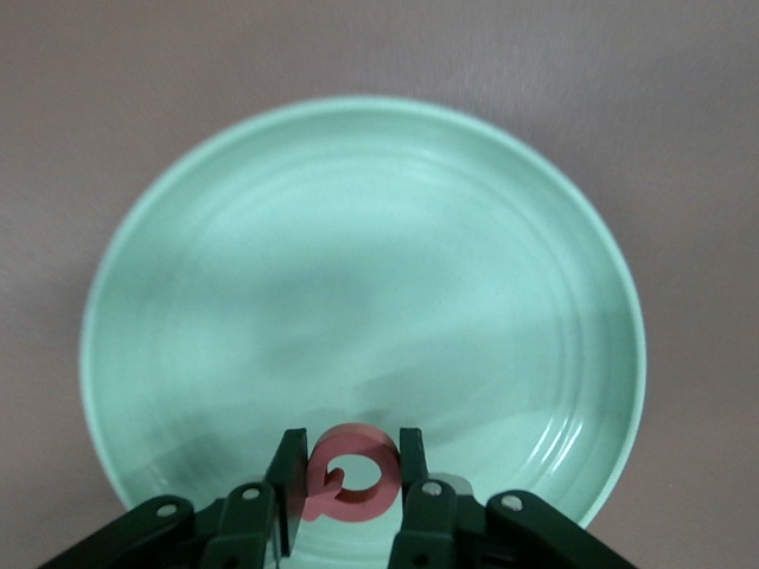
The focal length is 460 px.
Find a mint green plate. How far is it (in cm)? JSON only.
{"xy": [375, 261], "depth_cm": 17.2}
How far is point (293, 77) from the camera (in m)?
0.163
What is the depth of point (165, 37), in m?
0.160
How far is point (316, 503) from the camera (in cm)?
15.2
